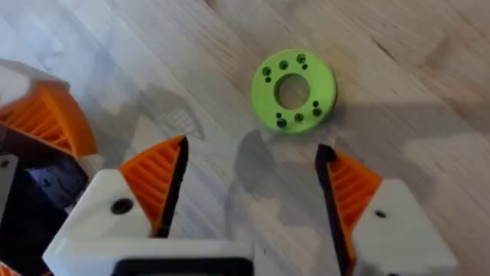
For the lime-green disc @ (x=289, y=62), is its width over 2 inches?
yep
